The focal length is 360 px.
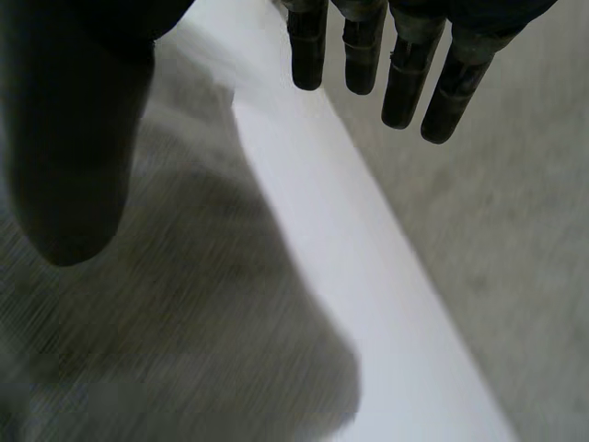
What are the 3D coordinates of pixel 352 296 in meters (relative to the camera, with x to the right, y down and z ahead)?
(0.065, 0.084, 0.391)

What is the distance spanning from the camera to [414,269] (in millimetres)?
608

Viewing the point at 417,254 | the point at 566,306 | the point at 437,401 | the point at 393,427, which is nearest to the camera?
the point at 393,427

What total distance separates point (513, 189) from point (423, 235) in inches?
6.27

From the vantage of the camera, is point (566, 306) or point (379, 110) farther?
point (379, 110)

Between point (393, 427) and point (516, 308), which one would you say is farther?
point (516, 308)

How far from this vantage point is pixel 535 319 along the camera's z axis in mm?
546

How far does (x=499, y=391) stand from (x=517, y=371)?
4.5cm

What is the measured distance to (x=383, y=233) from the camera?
0.578 m

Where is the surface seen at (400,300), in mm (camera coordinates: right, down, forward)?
(149, 112, 492)

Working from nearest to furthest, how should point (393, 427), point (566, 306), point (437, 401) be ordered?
point (393, 427)
point (437, 401)
point (566, 306)

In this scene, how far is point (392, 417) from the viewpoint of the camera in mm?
335

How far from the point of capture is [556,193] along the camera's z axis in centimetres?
53.7

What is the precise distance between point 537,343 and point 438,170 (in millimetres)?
310

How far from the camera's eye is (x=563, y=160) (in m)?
0.534

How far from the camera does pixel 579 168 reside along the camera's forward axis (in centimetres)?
52.3

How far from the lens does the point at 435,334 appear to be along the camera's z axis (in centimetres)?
52.7

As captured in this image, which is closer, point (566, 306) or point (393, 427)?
point (393, 427)

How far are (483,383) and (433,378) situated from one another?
0.199m

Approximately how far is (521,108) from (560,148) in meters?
0.086

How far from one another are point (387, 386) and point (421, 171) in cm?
41.5

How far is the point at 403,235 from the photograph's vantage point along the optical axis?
0.658 m

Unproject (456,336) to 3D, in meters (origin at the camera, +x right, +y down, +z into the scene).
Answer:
(0.274, 0.196, 0.595)
